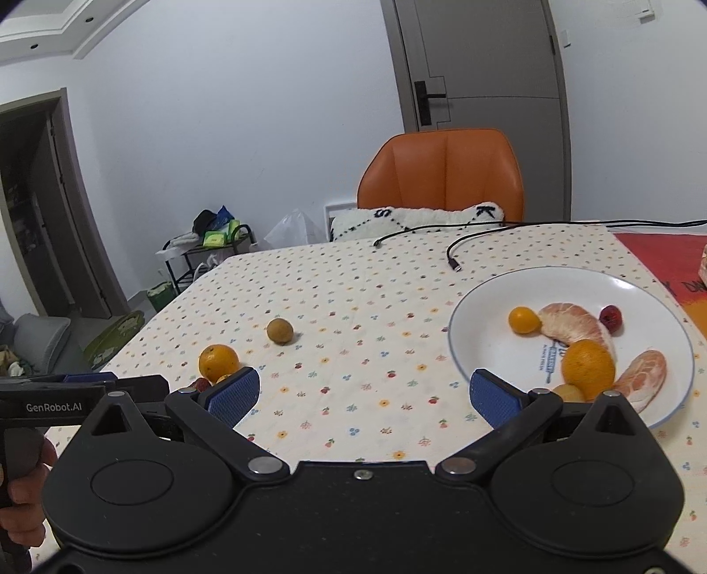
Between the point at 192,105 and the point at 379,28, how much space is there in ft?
3.935

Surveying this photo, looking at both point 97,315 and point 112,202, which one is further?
point 97,315

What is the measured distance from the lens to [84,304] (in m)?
2.324

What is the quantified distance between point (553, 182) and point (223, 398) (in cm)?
187.1

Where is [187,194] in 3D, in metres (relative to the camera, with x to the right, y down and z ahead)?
(-1.176, -0.644, 1.918)

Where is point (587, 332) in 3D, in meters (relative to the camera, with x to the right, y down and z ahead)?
(0.184, 0.034, 0.226)

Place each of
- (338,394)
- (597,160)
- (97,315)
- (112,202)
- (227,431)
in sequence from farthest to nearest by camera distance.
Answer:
(97,315) > (112,202) > (597,160) > (338,394) > (227,431)

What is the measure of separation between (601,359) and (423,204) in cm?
79.7

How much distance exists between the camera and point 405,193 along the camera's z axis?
92.1cm

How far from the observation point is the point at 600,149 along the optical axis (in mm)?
1065

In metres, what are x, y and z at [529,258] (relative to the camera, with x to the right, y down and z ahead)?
(0.221, -0.044, 0.401)

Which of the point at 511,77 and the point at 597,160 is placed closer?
the point at 597,160

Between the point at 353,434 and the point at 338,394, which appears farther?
the point at 338,394

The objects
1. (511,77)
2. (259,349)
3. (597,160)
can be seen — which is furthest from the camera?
(511,77)

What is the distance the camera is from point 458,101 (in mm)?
1408

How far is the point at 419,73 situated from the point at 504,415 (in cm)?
171.7

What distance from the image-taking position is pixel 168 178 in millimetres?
1876

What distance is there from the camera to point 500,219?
0.726m

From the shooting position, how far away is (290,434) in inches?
8.94

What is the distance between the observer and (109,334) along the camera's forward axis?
2.027m

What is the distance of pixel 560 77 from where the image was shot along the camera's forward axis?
1.202 metres

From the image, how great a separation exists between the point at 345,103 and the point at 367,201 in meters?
0.940

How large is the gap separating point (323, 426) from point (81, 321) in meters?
3.485
